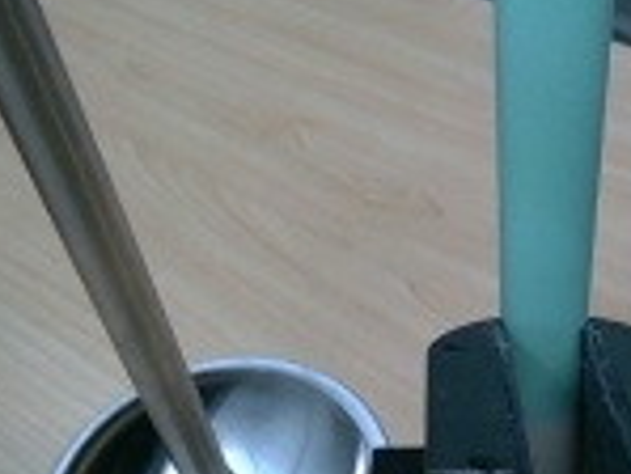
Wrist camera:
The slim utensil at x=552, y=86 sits 81 mm from the camera.
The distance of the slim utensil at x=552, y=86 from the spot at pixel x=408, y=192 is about 421 mm.
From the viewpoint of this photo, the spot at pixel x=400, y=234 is 478 mm away.
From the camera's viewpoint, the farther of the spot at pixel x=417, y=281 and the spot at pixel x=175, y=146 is the spot at pixel x=175, y=146.
